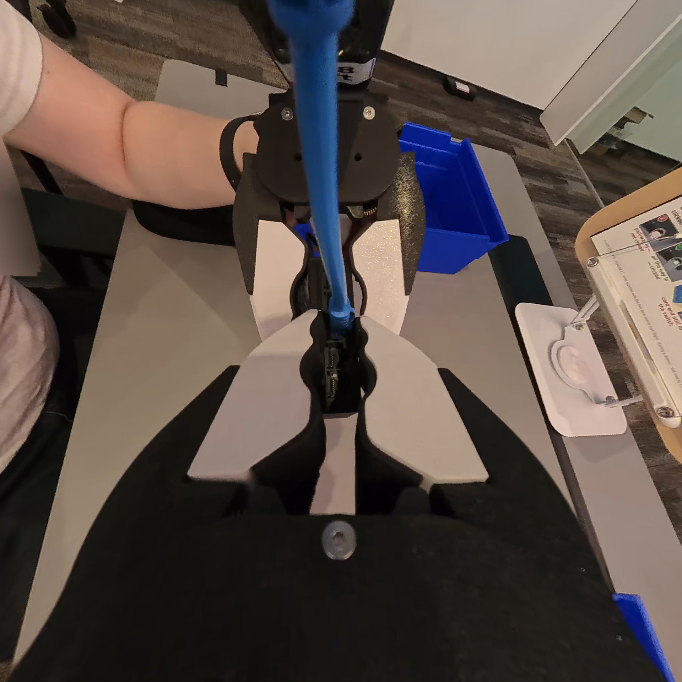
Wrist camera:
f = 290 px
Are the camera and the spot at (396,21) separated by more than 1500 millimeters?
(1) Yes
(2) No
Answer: (1) Yes
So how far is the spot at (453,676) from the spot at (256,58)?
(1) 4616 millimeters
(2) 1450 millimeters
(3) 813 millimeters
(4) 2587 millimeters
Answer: (4) 2587 millimeters
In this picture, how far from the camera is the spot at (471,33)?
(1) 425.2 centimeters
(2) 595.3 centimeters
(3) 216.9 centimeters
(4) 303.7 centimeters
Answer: (3) 216.9 centimeters
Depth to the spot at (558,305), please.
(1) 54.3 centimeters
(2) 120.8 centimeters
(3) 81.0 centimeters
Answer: (1) 54.3 centimeters
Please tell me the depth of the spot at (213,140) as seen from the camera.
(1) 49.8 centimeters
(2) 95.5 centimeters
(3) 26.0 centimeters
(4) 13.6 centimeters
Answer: (3) 26.0 centimeters
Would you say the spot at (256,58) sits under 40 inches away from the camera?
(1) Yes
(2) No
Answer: (2) No
